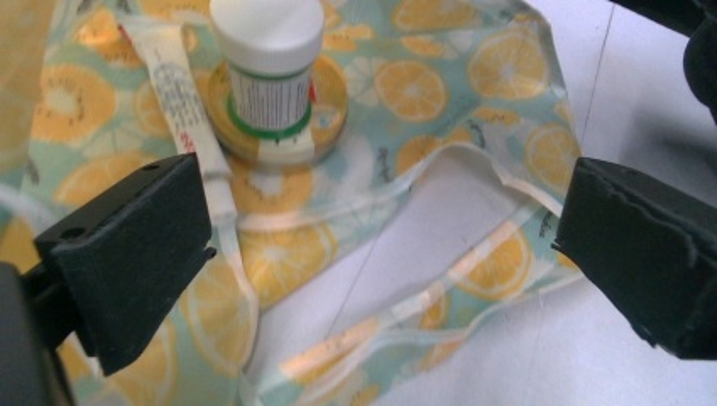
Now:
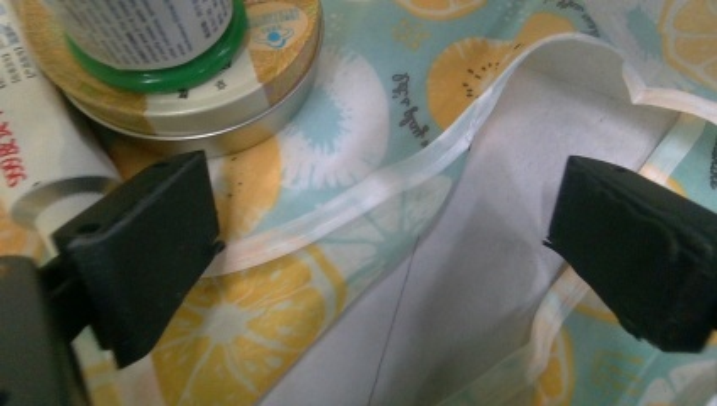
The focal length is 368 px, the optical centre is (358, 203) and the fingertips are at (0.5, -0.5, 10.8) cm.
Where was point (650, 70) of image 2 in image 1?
[516, 168]
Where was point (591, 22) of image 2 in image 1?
[482, 139]
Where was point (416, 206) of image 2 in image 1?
[379, 212]
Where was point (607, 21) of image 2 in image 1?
[493, 140]
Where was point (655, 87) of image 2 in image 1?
[516, 177]
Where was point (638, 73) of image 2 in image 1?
[507, 169]
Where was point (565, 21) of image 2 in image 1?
[469, 135]
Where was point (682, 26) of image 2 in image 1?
[538, 148]
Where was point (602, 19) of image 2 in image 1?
[490, 139]
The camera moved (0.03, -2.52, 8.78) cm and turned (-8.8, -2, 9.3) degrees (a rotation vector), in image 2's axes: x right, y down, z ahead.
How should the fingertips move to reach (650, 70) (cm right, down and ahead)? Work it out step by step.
Same point in image 1: (516, 168)
Lens distortion: small
With the camera's turn undone = (516, 168) rotated by (8.8, 2, -9.3) degrees = (524, 81)
Shift in x = 524 - 650 = -126 px
Pixels from centre = 524 - 358 = 166 px
Depth = (focal length * move right - pixels from centre * move ahead) / shift = (368 * 0.03 - 166 * 8.78) / (-126) = (11.04 - 1457.48) / (-126) = -1446.44 / (-126) = 11.5 cm
Right of the camera = (x - centre x) * depth / focal length = (650 - 358) * 11.5 / 368 = 9.1 cm
Down from the camera = (y - centre y) * depth / focal length = (70 - 203) * 11.5 / 368 = -4.2 cm
From the fingertips = (right, down, depth) - fingertips = (9.1, -4.2, 11.5) - (0.5, -0.5, 10.8) = (8.6, -3.7, 0.7) cm
If I closed now, would that point be between the fingertips? no
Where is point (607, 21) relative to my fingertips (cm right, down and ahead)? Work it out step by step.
Same point in image 1: (493, 140)
Lens distortion: small
With the camera's turn undone = (493, 140) rotated by (8.8, 2, -9.3) degrees = (497, 55)
Shift in x = 497 - 607 = -110 px
Pixels from centre = 497 - 358 = 139 px
Depth = (focal length * move right - pixels from centre * move ahead) / shift = (368 * 0.03 - 139 * 8.78) / (-110) = (11.04 - 1220.42) / (-110) = -1209.38 / (-110) = 11.0 cm
Right of the camera = (x - centre x) * depth / focal length = (607 - 358) * 11.0 / 368 = 7.4 cm
Down from the camera = (y - centre y) * depth / focal length = (21 - 203) * 11.0 / 368 = -5.4 cm
From the fingertips = (right, down, depth) - fingertips = (7.4, -5.4, 11.0) - (0.5, -0.5, 10.8) = (6.9, -4.9, 0.2) cm
If I closed now, would that point be between the fingertips? no
